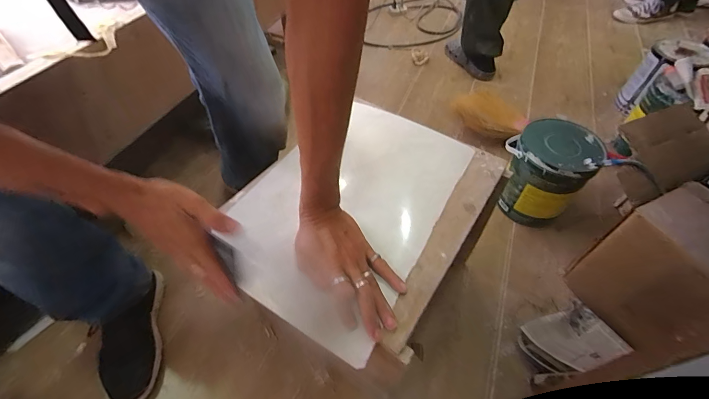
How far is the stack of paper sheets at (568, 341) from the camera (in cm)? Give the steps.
Edge pixels: (519, 328), (632, 351)
Physical size ~ 22.6 cm
Size in pixels = sqrt((632 - 519)**2 + (351 - 328)**2) = 115 px
Focal length ~ 340 px
Distance = focal length * physical size / size in pixels = 340 * 22.6 / 115 = 66.8 cm
